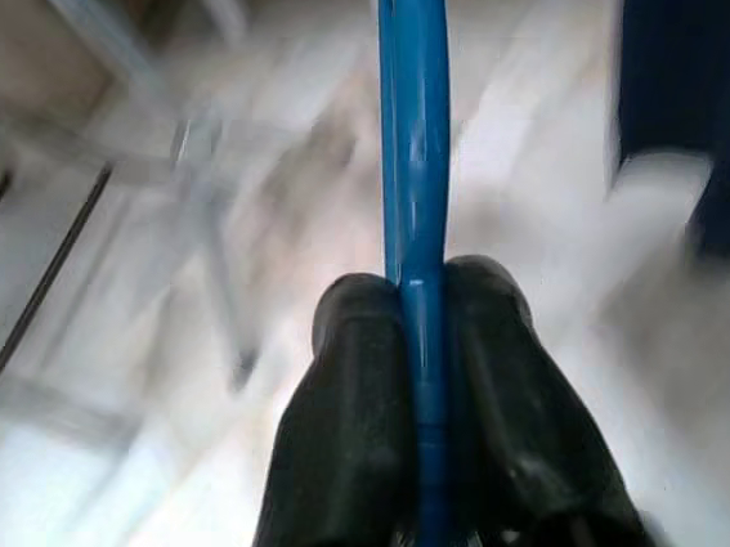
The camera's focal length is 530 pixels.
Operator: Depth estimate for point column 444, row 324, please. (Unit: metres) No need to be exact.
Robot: 0.08 metres
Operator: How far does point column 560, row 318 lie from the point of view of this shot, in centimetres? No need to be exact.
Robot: 69 centimetres
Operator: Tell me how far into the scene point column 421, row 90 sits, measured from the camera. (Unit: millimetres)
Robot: 84 millimetres
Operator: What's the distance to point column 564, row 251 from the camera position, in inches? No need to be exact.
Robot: 29 inches
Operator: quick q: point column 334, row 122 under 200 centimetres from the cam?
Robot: Yep
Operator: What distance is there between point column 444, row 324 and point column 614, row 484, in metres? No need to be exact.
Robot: 0.03 metres
